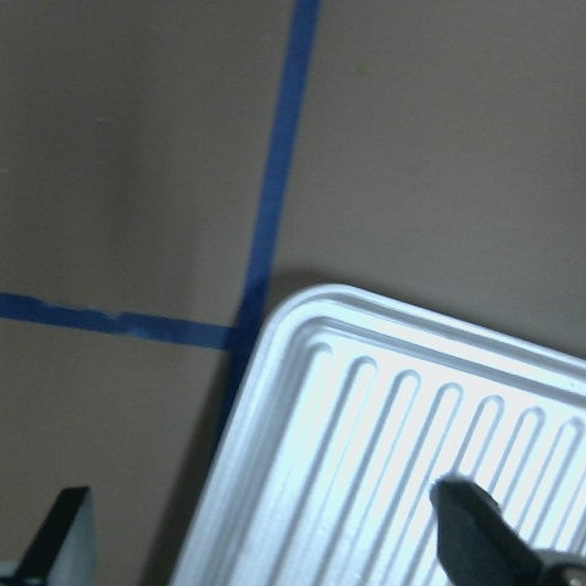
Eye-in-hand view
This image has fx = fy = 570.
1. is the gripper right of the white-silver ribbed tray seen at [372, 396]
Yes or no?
no
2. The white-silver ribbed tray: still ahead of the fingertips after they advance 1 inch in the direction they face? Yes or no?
yes
